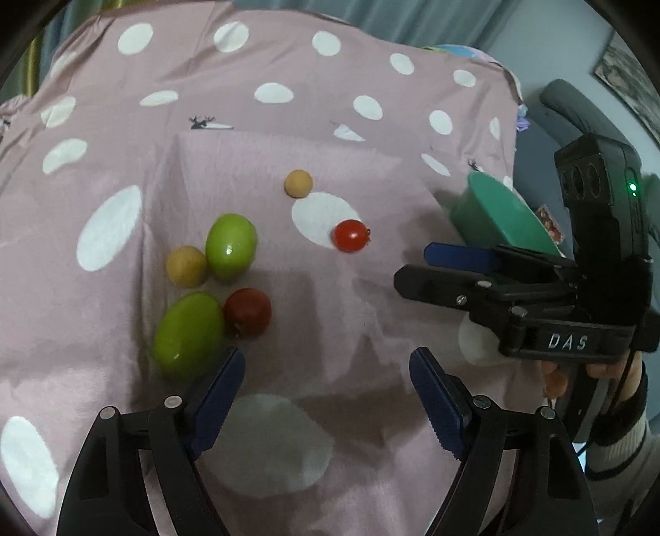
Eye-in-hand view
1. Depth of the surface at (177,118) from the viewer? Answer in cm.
24 cm
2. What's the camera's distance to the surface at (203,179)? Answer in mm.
189 mm
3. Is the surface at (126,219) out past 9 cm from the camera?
yep
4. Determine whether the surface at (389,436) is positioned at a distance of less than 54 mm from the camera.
nope
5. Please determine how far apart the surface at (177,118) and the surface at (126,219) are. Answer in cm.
22 cm
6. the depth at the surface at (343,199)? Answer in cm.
25 cm
